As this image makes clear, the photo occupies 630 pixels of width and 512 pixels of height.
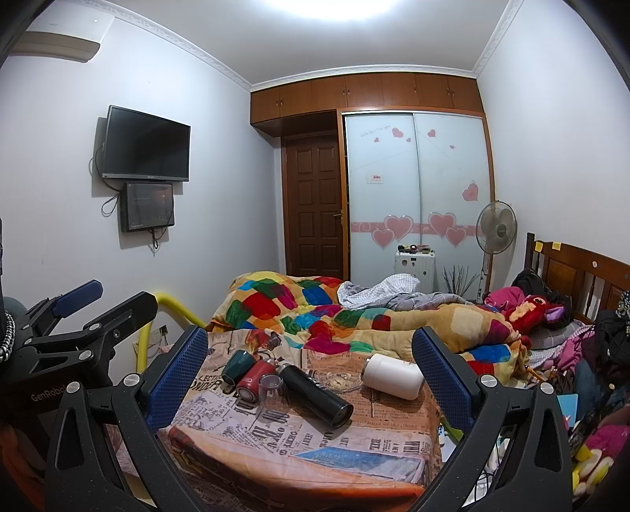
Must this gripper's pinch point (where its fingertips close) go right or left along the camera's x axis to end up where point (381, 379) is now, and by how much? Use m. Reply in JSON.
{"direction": "right", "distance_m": 0.162}

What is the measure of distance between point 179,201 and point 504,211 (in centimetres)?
244.2

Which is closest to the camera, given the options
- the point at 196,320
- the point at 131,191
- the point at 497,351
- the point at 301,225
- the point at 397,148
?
the point at 497,351

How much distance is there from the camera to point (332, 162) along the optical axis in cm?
282.9

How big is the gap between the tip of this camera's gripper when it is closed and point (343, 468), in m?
0.38

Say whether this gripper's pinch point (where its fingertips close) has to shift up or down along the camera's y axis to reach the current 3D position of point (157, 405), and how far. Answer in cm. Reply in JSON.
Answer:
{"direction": "down", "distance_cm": 1.8}

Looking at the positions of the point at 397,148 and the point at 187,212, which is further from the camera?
the point at 397,148

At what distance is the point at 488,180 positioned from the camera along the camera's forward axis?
5.835ft

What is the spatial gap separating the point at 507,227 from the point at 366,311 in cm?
140.9

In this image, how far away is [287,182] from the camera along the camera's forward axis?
307.5 cm

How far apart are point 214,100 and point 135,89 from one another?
2.925 ft

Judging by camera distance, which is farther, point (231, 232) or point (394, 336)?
point (231, 232)

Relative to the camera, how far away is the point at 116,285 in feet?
3.54

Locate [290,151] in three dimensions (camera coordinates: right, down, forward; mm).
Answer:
(-212, -1438, 2979)

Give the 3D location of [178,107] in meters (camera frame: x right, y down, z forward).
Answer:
(-0.966, -1.153, 1.379)

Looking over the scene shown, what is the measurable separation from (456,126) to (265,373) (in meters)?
2.54

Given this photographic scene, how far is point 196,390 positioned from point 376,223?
2083mm

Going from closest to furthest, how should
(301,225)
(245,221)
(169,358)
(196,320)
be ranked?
(169,358) → (196,320) → (245,221) → (301,225)

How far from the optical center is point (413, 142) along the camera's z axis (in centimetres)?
197.2

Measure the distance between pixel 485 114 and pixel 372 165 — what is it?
1389 millimetres

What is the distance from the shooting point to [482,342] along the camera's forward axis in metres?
0.67

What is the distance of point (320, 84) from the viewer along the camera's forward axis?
6.831ft

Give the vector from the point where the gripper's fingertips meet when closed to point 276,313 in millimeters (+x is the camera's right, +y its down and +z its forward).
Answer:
(-135, 196, 926)

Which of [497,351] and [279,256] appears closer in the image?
[497,351]

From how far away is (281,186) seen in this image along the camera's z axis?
10.152ft

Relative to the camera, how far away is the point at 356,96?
2.01 metres

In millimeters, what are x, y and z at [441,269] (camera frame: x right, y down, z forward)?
(1290, 79, 2094)
